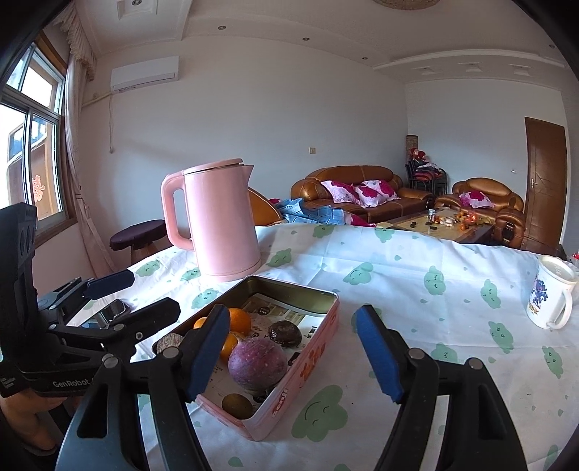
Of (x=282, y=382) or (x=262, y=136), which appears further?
(x=262, y=136)

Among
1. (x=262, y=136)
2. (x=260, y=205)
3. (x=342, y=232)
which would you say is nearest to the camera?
(x=342, y=232)

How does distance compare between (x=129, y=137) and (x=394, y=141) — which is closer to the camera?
(x=129, y=137)

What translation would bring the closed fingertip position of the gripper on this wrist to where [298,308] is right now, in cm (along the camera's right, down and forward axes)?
(0.8, 5.1, 19.8)

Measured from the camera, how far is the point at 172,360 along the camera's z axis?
0.224ft

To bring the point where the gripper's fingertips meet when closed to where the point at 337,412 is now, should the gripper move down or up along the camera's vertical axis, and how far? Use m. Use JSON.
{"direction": "down", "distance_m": 0.118}

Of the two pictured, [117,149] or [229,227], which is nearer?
[229,227]

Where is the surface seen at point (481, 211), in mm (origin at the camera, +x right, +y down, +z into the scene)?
(2535, -507, 2134)

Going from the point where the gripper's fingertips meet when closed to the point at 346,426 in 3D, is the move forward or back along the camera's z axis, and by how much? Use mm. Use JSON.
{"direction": "forward", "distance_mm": 22}

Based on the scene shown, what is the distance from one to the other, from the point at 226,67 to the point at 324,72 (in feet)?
4.834

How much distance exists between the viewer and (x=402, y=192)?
310.0 centimetres

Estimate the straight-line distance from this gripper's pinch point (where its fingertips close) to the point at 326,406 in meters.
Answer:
0.128

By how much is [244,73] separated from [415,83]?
11.423ft

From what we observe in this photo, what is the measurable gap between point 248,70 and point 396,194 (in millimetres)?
2746

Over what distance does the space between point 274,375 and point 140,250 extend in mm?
2037

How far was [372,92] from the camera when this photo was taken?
302.3cm

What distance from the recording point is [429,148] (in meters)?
3.417

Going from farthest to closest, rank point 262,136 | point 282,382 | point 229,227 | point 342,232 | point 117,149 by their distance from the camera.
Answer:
point 262,136 > point 117,149 > point 342,232 > point 229,227 > point 282,382

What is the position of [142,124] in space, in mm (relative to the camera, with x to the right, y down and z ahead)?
(-1598, -1341, 1691)

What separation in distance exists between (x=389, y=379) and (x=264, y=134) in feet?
9.186

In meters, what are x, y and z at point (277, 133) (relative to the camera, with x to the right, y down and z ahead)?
(-0.186, -1.446, 2.511)

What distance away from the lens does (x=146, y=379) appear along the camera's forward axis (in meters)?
0.061

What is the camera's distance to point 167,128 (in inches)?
73.05

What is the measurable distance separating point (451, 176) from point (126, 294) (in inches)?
180.73

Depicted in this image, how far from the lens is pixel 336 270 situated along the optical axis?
0.425 m

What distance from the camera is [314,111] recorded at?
2.656 m

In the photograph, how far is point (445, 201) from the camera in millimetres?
2680
